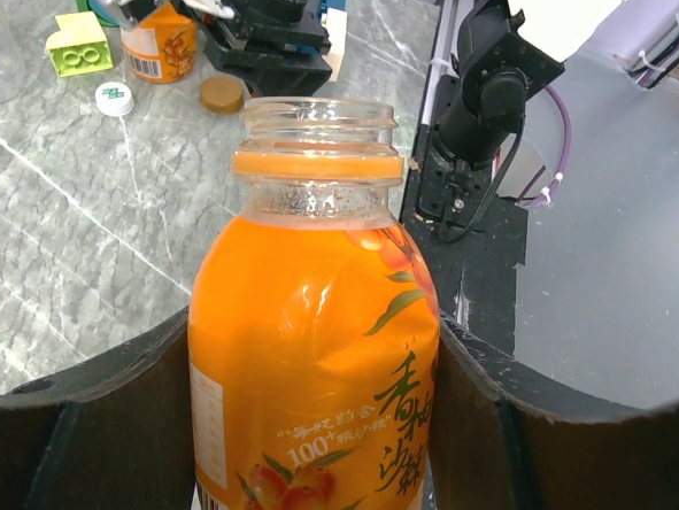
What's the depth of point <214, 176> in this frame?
about 38.7 cm
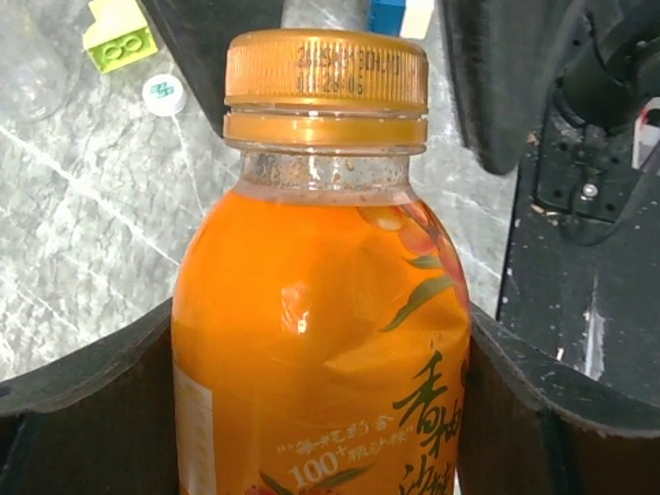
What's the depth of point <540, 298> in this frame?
about 36.8 cm
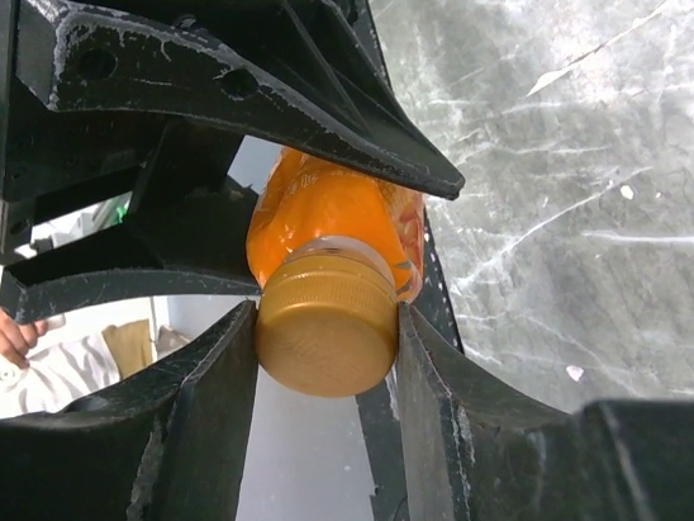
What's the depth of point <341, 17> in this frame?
about 15.6 cm
